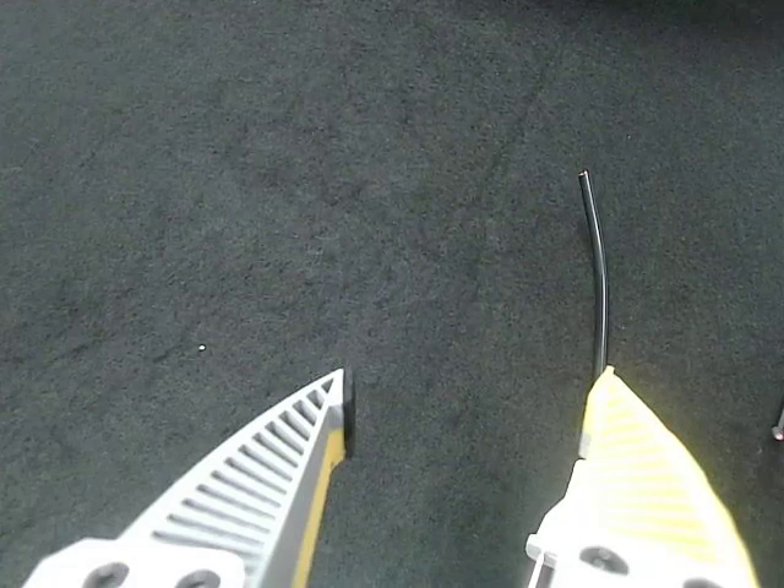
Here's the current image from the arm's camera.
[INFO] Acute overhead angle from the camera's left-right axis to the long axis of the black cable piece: 86 degrees
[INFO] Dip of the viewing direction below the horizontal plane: 65 degrees
